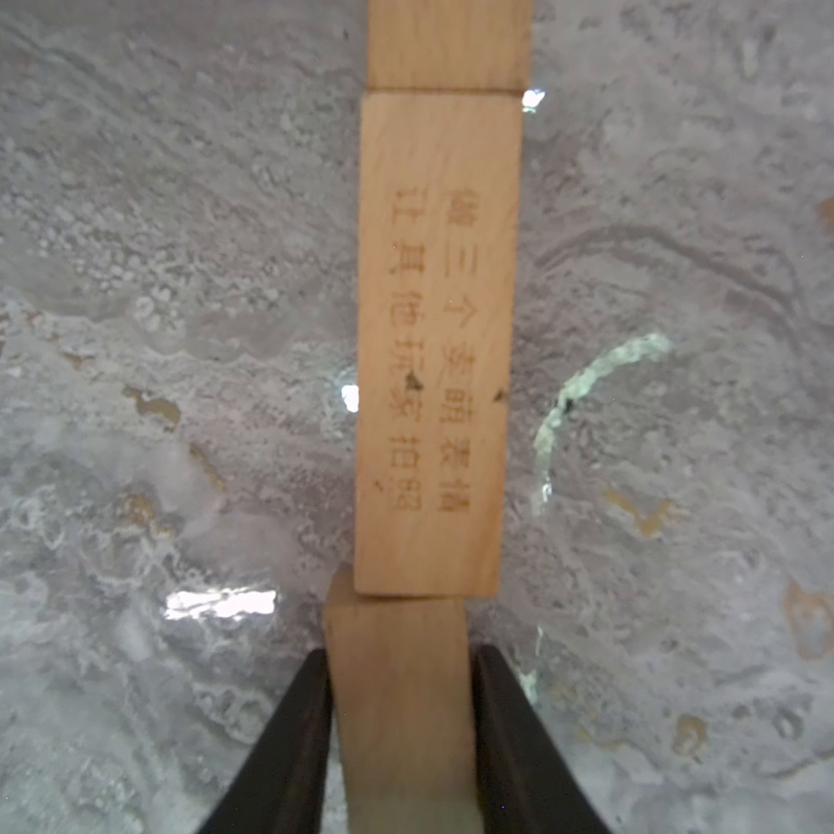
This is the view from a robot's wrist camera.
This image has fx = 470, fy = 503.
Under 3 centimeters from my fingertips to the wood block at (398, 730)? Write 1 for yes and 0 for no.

1

